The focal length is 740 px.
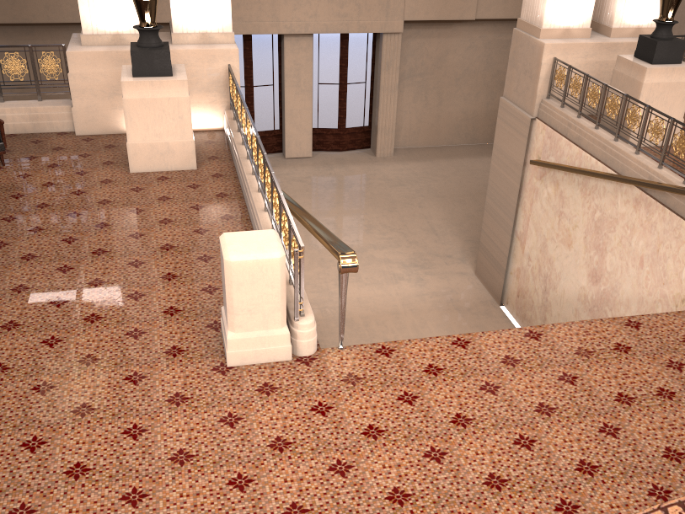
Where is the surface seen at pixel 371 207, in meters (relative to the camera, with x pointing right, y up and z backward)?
(0.59, 0.97, -14.84)

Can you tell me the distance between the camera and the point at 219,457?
4.18 m

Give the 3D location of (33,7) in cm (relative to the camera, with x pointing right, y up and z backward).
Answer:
(-582, 468, -1445)

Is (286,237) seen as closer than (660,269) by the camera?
Yes

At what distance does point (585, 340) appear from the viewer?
17.7 ft

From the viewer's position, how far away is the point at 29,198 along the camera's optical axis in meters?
7.34

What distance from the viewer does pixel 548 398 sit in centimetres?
476

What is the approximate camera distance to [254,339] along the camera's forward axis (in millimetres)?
4923

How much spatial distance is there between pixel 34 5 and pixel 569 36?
9974mm

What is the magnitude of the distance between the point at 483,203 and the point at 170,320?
10694mm

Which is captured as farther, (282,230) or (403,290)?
(403,290)

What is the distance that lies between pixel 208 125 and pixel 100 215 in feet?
8.72

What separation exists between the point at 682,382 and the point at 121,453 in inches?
144

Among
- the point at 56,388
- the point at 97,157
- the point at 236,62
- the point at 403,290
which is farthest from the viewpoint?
the point at 403,290

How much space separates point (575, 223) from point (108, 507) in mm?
7157

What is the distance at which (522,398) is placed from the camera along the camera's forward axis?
187 inches

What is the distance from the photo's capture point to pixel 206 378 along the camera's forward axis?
4.84m

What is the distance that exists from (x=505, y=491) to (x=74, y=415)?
8.51 feet

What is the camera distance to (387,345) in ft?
17.2

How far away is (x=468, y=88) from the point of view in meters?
17.8

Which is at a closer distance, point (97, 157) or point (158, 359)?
point (158, 359)

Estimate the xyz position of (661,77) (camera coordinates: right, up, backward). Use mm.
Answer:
(3781, 2120, -8960)

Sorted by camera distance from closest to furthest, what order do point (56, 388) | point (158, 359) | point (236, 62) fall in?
1. point (56, 388)
2. point (158, 359)
3. point (236, 62)
